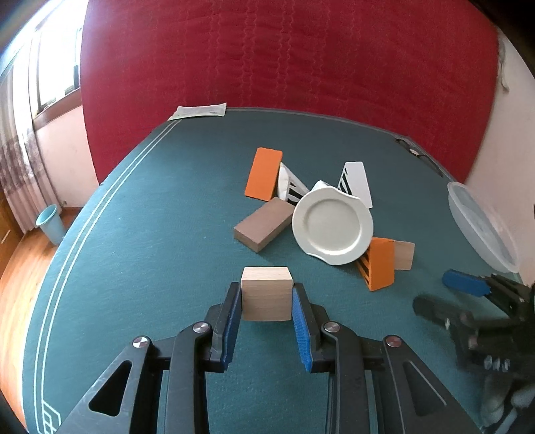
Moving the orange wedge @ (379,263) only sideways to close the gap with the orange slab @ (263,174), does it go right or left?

left

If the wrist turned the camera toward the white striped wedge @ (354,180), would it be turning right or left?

right

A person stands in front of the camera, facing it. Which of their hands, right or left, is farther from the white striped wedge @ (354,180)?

right

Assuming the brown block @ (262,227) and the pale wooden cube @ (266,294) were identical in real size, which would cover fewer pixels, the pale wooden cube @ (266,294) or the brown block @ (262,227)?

the brown block

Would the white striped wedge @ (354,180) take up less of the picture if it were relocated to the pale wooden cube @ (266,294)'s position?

no

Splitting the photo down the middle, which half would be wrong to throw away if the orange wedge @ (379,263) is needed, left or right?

right

